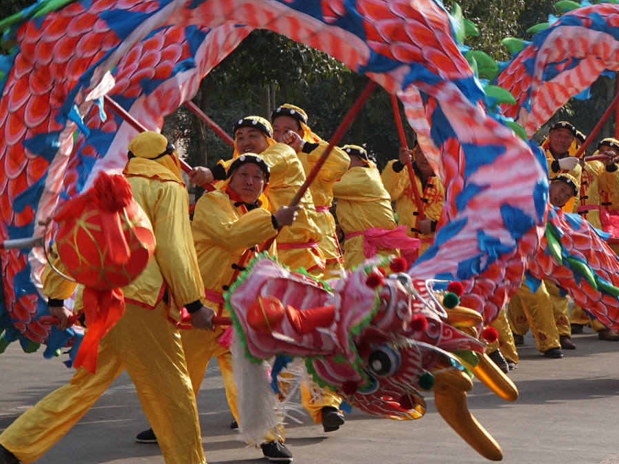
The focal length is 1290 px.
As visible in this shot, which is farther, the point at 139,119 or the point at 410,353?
the point at 139,119

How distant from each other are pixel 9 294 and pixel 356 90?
1163 cm

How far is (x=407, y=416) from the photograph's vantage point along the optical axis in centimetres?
570

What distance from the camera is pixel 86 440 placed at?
7764 mm

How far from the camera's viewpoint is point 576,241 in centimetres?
961

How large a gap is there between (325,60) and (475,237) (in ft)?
28.8

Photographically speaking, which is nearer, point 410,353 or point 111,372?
point 410,353

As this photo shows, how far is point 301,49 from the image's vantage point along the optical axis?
14164 millimetres

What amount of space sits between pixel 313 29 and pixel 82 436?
9.61ft

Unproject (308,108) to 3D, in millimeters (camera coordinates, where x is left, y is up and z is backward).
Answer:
(11, 2073, -21719)

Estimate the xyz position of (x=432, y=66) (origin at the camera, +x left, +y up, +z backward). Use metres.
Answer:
(-0.62, 0.83, -6.49)

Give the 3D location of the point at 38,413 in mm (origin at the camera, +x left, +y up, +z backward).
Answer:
(1297, -870, -6238)

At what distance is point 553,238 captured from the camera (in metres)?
8.96

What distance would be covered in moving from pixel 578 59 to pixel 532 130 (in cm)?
77

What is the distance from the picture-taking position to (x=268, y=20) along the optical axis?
6.90m

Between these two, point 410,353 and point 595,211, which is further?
point 595,211

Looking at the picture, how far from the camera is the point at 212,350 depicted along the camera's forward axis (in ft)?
24.8

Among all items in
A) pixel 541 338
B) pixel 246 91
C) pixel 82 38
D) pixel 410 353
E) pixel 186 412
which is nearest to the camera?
pixel 410 353

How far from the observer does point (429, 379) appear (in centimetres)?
521

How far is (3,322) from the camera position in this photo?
780 centimetres

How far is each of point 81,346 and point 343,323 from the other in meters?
1.39

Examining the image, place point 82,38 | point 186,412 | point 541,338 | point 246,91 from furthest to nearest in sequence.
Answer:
point 246,91 → point 541,338 → point 82,38 → point 186,412

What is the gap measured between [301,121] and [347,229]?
3.19ft
